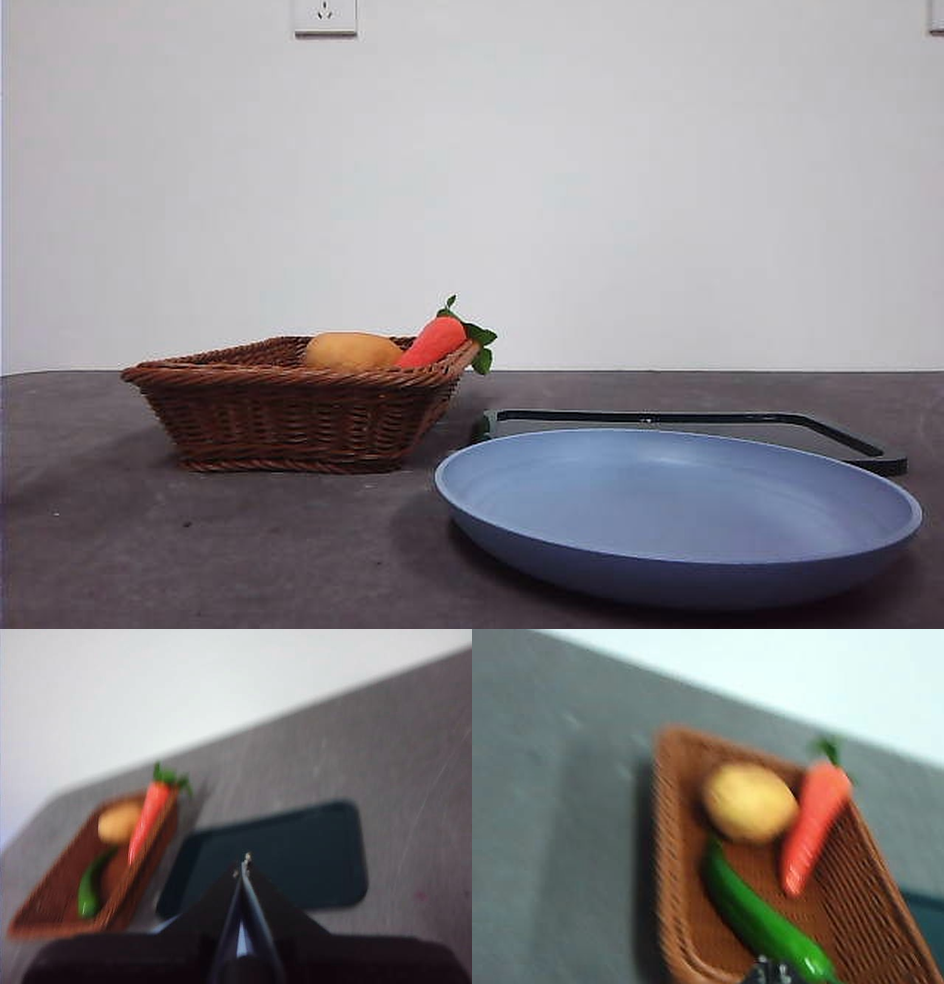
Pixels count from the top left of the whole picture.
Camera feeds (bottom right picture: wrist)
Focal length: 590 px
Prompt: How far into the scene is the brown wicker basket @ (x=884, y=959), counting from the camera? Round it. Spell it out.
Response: sixteen inches

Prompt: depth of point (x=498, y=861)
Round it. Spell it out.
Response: sixteen inches

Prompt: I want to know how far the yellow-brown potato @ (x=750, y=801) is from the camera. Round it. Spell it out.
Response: nineteen inches

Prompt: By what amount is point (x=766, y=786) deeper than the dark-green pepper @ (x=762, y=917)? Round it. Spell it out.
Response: four inches

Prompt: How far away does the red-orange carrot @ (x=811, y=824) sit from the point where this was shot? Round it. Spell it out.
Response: twenty inches

